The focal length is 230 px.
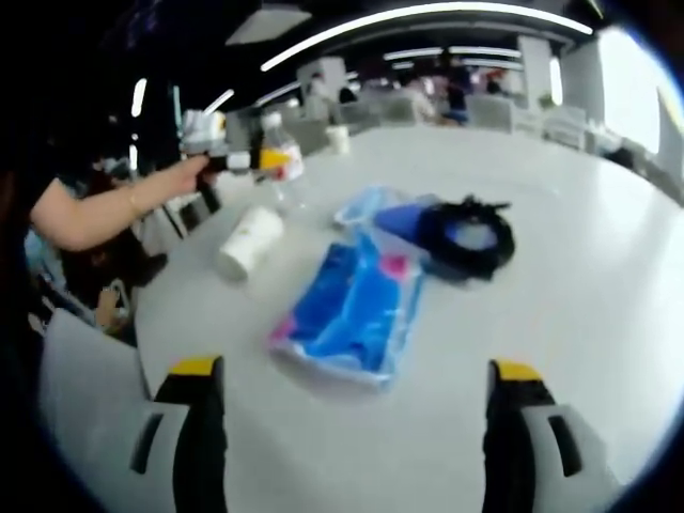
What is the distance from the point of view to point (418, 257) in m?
0.216

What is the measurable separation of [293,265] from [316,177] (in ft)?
1.050

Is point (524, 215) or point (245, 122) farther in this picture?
point (245, 122)

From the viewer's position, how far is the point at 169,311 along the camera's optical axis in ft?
0.837

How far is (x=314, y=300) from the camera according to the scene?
0.198 metres

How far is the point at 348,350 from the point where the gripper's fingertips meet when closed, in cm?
2.9

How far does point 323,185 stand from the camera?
46.3cm

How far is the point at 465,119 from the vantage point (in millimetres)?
1624

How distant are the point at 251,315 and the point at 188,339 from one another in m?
0.097

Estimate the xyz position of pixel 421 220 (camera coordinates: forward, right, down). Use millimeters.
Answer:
(239, 77, -43)

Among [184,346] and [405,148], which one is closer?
[184,346]

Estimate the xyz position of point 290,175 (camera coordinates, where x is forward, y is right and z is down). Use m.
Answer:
(0.344, -0.101, -0.137)

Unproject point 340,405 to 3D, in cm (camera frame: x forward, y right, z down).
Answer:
(13.6, -0.8, 10.3)

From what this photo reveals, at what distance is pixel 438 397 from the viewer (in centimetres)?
12.6

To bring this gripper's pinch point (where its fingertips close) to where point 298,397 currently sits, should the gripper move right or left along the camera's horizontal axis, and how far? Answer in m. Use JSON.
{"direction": "left", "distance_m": 0.051}

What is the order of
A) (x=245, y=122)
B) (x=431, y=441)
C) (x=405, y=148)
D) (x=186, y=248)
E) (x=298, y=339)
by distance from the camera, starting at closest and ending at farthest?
1. (x=431, y=441)
2. (x=298, y=339)
3. (x=186, y=248)
4. (x=405, y=148)
5. (x=245, y=122)

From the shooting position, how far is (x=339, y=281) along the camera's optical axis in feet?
0.689

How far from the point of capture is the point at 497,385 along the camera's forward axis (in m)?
0.071

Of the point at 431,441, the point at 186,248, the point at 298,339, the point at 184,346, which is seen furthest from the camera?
the point at 186,248

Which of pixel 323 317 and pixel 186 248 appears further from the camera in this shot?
pixel 186 248

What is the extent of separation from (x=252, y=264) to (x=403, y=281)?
17.6 cm

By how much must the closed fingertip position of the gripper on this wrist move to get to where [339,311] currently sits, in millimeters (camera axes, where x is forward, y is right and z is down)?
(37, -20, -17)

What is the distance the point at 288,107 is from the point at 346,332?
16.439ft

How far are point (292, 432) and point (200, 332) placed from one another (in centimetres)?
16.7

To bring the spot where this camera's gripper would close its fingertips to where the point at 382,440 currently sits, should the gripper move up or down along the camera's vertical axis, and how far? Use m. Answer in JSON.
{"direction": "down", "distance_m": 0.061}

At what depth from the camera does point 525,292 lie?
6.52 inches

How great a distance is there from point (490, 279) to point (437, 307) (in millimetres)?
54
